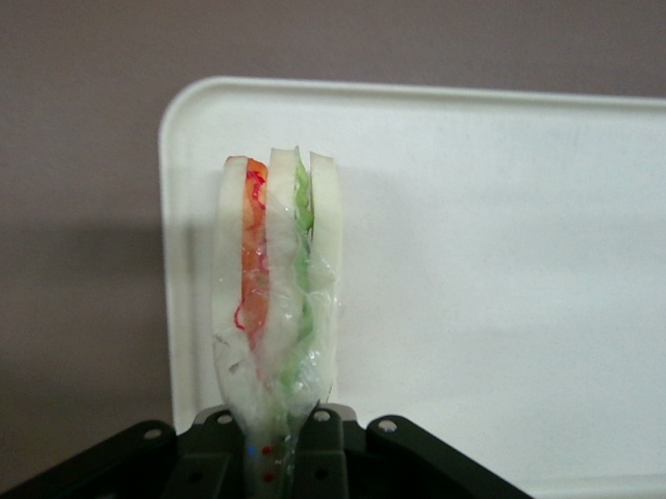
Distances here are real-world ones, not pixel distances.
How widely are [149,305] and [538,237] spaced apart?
23.5 centimetres

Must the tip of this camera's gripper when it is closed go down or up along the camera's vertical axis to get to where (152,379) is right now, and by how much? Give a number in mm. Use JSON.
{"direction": "down", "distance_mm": 22}

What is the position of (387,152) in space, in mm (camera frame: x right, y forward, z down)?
(29, 229, -58)

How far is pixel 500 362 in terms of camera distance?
0.257 m

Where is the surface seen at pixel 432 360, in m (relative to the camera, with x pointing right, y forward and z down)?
(0.060, 0.252, 0.066)

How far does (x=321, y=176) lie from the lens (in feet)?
0.493

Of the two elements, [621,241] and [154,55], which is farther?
[621,241]

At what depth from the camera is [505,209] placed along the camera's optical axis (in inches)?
9.49

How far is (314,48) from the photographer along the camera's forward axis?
21.8 centimetres

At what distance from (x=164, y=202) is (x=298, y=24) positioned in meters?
0.120

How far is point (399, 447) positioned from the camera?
103 mm

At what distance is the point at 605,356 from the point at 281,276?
0.801 ft

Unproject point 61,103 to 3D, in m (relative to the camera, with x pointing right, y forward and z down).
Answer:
(-0.144, 0.211, -0.080)

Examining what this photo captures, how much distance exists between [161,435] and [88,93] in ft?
0.620

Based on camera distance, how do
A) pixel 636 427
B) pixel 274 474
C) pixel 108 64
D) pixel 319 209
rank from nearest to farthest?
pixel 274 474 → pixel 319 209 → pixel 108 64 → pixel 636 427

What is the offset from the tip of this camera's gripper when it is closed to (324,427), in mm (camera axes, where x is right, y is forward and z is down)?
(9, -51, -4)

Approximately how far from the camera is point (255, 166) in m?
0.144

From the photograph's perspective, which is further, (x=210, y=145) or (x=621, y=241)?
(x=621, y=241)

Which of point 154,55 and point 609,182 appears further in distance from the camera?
point 609,182

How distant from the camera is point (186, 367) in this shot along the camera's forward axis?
236 millimetres

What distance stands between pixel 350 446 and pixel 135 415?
0.616 feet

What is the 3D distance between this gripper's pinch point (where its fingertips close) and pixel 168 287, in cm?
11.1

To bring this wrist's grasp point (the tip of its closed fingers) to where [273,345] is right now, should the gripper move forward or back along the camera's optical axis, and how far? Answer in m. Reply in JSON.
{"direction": "back", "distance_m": 0.045}

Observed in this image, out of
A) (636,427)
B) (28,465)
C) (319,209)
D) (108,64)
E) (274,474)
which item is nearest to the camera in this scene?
(274,474)

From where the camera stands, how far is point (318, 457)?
0.302 ft

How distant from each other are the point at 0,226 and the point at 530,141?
301 mm

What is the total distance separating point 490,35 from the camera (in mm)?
225
